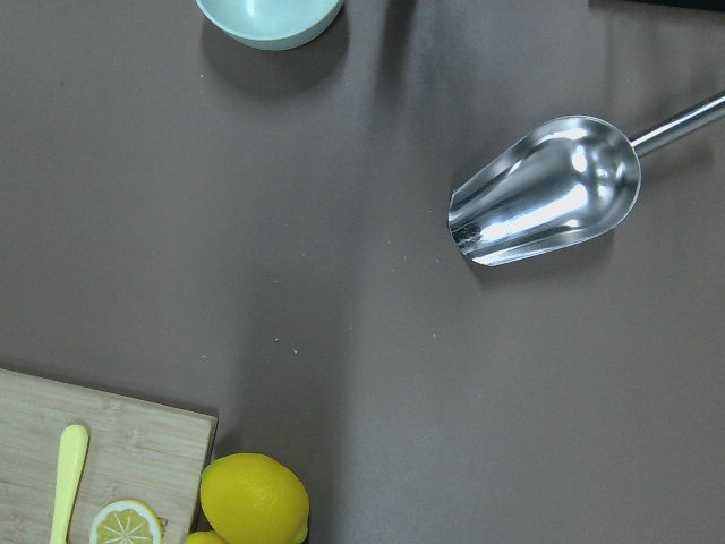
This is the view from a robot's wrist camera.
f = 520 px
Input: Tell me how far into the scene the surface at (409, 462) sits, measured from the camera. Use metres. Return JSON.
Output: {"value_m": 0.429}
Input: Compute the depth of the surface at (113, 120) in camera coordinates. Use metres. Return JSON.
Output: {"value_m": 0.472}
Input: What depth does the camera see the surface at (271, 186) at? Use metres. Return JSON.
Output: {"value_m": 0.458}
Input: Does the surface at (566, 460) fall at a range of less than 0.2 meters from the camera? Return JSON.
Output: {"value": false}
